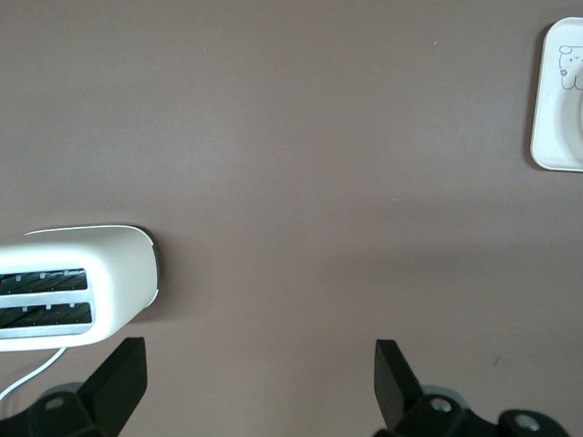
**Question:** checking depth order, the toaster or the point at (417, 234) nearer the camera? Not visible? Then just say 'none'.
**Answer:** the toaster

